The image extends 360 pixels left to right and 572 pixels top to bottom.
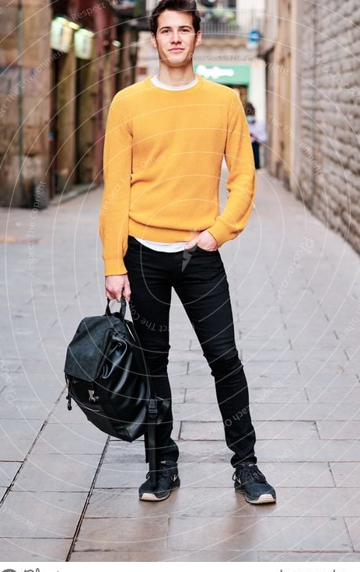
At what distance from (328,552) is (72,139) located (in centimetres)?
1754

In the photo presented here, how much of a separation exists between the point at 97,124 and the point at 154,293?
20.2 m

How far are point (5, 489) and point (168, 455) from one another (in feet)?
2.19

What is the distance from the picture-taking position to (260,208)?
17049 mm

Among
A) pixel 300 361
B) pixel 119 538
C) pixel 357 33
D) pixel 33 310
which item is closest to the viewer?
pixel 119 538

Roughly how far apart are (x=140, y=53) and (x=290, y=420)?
3393 cm

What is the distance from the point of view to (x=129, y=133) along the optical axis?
3.82 m

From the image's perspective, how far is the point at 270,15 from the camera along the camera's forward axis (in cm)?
2753

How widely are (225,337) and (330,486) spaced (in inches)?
31.7

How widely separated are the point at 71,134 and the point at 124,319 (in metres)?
16.4

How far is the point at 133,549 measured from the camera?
360 cm

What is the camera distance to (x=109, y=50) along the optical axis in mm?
24983

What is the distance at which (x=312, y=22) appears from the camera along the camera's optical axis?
17011 millimetres

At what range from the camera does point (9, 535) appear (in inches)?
147

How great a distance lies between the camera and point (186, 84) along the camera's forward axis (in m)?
3.83

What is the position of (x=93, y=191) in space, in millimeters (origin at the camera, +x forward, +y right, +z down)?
(21616, -1784, -1961)

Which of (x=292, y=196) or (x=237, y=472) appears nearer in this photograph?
(x=237, y=472)

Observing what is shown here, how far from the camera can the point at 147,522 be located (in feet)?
12.7

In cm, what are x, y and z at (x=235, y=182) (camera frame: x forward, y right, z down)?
(394, 21, -39)

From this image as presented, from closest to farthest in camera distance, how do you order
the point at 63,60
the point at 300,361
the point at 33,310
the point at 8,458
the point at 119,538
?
1. the point at 119,538
2. the point at 8,458
3. the point at 300,361
4. the point at 33,310
5. the point at 63,60

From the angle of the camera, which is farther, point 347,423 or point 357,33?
point 357,33

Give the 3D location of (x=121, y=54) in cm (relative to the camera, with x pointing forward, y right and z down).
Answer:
(2815, -157, -625)

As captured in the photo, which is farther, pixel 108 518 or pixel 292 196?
pixel 292 196
